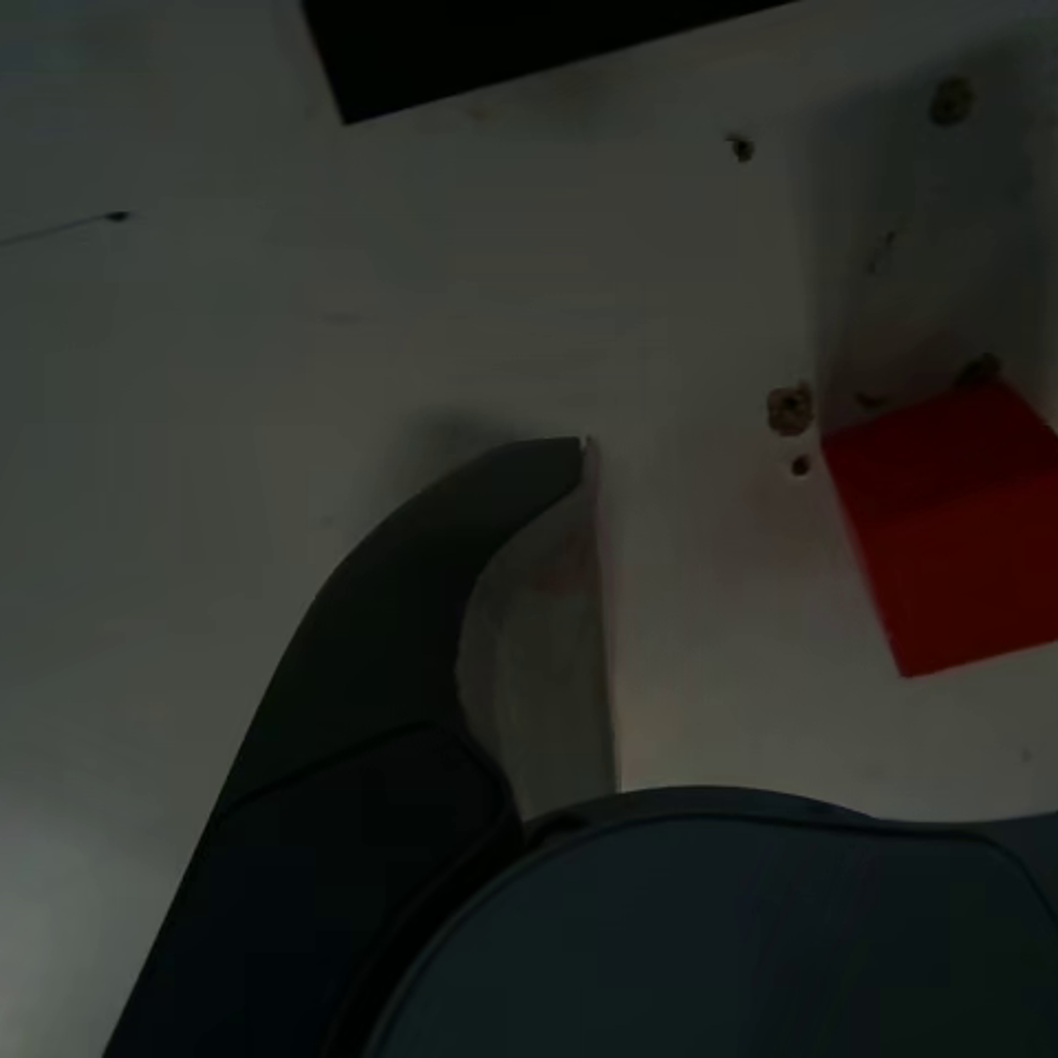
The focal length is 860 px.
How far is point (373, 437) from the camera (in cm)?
19.7
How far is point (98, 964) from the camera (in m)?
0.318
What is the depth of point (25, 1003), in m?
0.335
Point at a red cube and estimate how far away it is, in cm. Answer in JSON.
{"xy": [966, 530], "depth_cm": 15.2}
